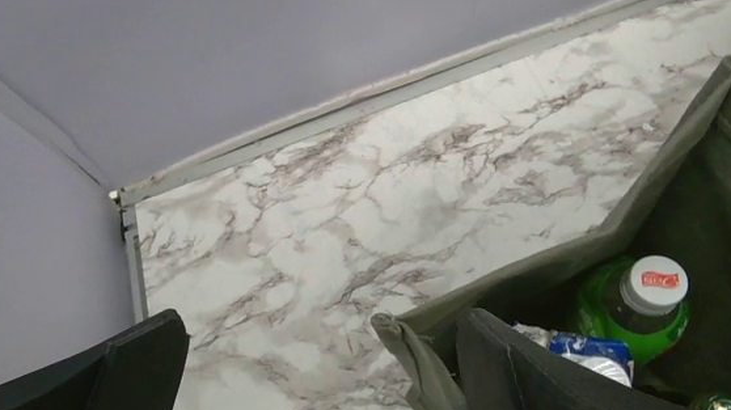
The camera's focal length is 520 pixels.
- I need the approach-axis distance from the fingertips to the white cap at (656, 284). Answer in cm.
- 8.3 centimeters
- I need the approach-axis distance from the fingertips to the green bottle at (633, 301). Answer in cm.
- 8.1 centimeters
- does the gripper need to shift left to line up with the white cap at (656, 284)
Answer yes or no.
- no
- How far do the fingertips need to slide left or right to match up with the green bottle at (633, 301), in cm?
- right 17.0 centimeters
